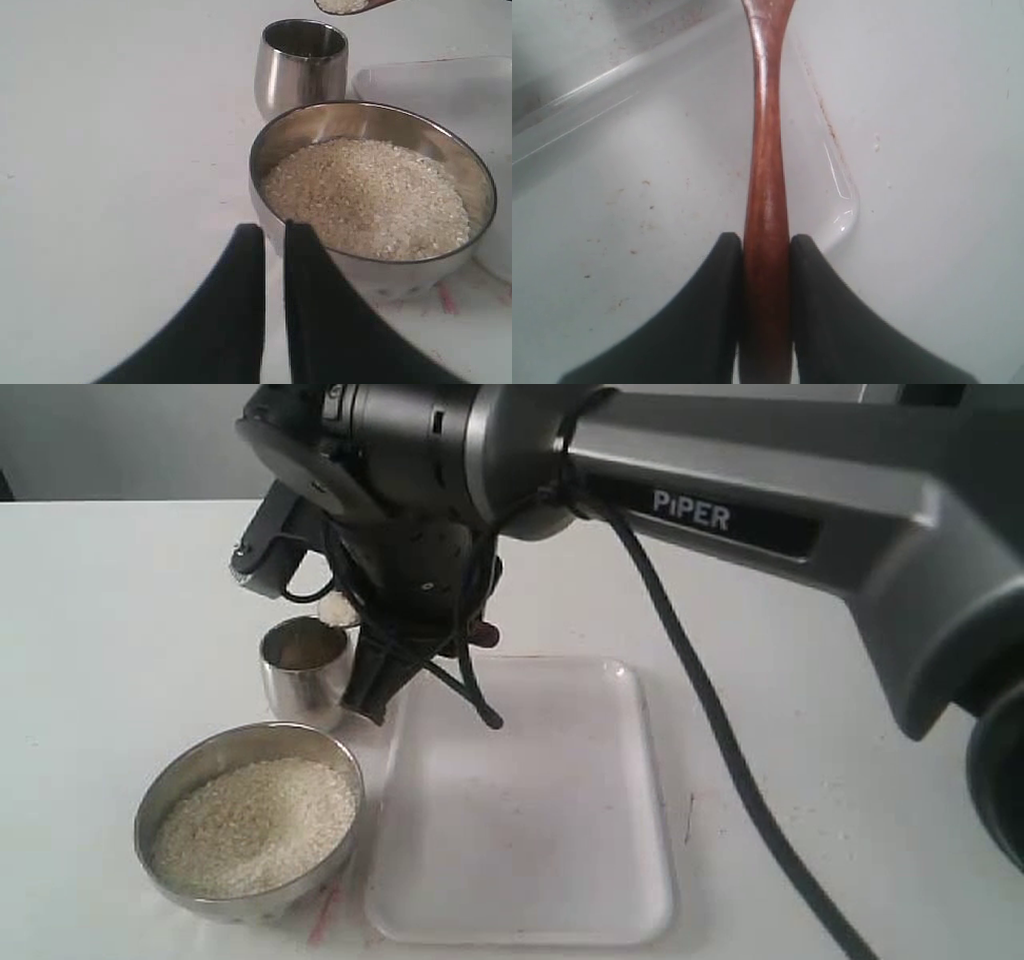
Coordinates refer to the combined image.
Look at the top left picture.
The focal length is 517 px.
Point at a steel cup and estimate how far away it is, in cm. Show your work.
Position in the image: (303, 72)
Opposite edges: (256, 70), (346, 70)
Apparent size = 346 - 256 = 90 px
True size ≈ 8.2 cm
Depth = focal length × true size / apparent size = 517 × 8.2 / 90 = 47.1 cm
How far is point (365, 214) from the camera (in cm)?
36.8
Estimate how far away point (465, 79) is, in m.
0.58
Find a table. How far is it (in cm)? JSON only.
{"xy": [89, 103], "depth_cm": 51.3}
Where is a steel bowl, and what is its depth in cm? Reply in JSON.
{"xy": [373, 118], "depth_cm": 41.9}
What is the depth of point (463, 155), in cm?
37.5
